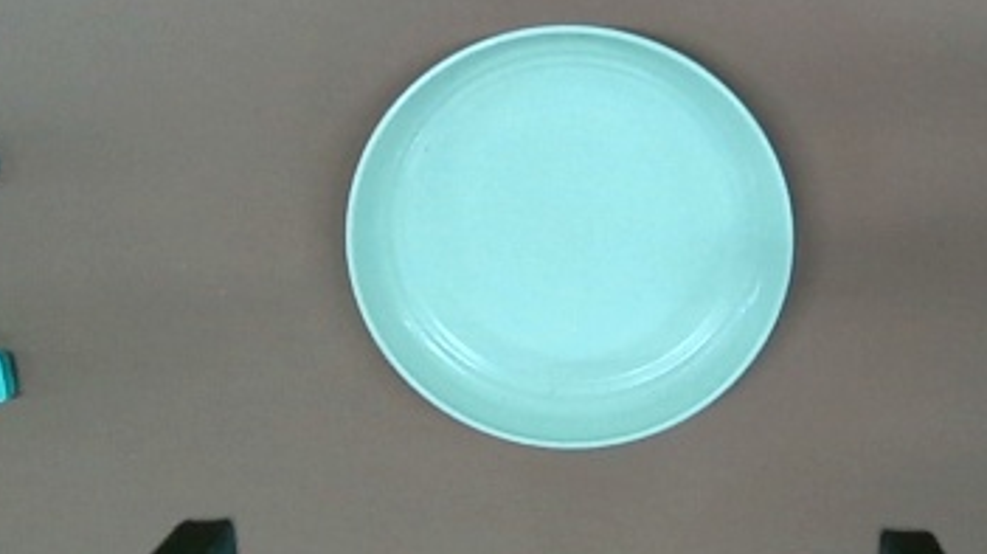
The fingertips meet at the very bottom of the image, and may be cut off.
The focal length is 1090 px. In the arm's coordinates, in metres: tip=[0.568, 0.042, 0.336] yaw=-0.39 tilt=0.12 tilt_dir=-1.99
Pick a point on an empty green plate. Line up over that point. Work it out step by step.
Empty green plate: pixel (569, 240)
Going straight down, the gripper lands at: (610, 116)
Error right in the image: about -0.020 m
Error up in the image: about -0.058 m
Image right, in the arm's axes = (cos(yaw), sin(yaw)) = (cos(-0.39), sin(-0.39)) = (0.925, -0.380)
Image up, in the arm's axes = (-sin(yaw), cos(yaw)) = (0.380, 0.925)
Move = error right * image right + error up * image up = -0.020 * (0.925, -0.380) + (-0.058) * (0.380, 0.925) = (-0.041, -0.046) m
Goal = tip + move = (0.568, 0.042) + (-0.041, -0.046) = (0.527, -0.004) m
Length of the move = sqrt((-0.041)^2 + (-0.046)^2) = 0.062 m
Lined up already (within 0.02 m)? 0.062 >= 0.02, so no
